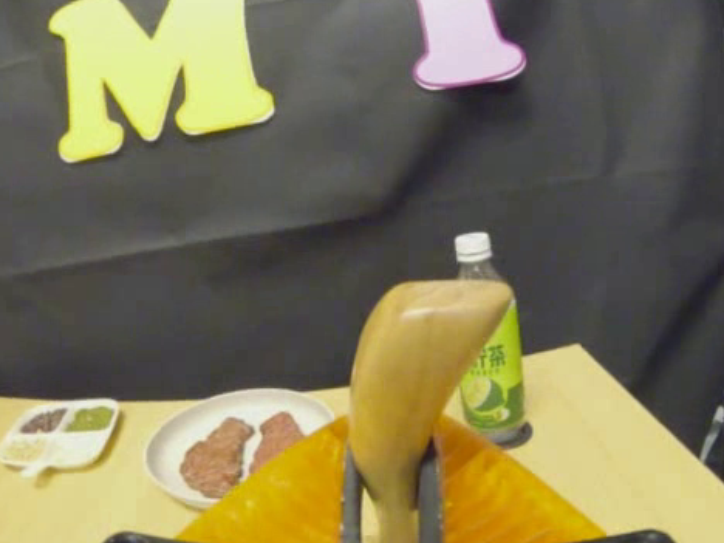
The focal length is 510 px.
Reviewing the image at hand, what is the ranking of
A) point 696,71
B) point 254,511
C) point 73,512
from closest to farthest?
1. point 254,511
2. point 73,512
3. point 696,71

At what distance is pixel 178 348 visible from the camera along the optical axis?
2.381 feet

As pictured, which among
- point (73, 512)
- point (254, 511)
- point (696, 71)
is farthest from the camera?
point (696, 71)

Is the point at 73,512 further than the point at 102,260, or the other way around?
the point at 102,260

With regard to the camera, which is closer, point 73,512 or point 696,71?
point 73,512

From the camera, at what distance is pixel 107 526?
34.8cm

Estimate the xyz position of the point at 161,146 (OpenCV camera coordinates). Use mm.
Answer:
(-291, -198, 654)

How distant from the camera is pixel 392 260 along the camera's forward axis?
0.707m

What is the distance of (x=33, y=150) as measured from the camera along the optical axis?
620mm

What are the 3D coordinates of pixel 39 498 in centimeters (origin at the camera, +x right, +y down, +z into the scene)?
(-32.9, 27.3, 37.4)

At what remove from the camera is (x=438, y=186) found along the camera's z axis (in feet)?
2.204

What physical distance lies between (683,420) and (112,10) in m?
1.268

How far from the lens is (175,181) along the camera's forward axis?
0.668m

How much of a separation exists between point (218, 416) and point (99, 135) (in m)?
0.480

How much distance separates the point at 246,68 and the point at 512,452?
0.630 metres

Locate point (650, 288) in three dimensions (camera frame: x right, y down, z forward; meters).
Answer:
(0.445, 0.040, 0.679)

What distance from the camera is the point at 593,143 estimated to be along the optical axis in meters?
0.630

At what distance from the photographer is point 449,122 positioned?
2.094 feet

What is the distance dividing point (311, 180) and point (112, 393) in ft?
1.673

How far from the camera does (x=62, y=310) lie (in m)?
0.678

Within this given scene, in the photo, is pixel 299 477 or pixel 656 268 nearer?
pixel 299 477

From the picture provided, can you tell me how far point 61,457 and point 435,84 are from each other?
702 millimetres

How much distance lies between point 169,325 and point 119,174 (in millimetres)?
267
